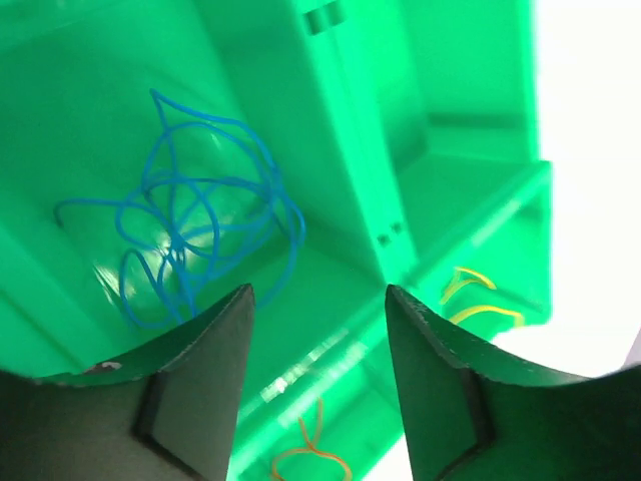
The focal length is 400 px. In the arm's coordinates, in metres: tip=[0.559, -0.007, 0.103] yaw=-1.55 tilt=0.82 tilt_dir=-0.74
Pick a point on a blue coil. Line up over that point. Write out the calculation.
Blue coil: pixel (190, 252)
Spot straight below the gripper: (223, 243)
Error right in the picture: about -0.018 m
Error up in the picture: about -0.002 m
Picture right, in the arm's axes = (cos(yaw), sin(yaw)) = (cos(-1.55), sin(-1.55)) = (0.021, -1.000)
Picture up, in the arm's axes = (-sin(yaw), cos(yaw)) = (1.000, 0.021)
Move = error right * picture right + error up * picture up = -0.018 * (0.021, -1.000) + (-0.002) * (1.000, 0.021) = (-0.002, 0.018) m
Target = tip + move = (0.559, -0.007) + (-0.002, 0.018) = (0.557, 0.011) m
Length of the move = sqrt((-0.002)^2 + 0.018^2) = 0.018 m
Lined up before moving (within 0.02 m)? 0.018 < 0.02, so yes
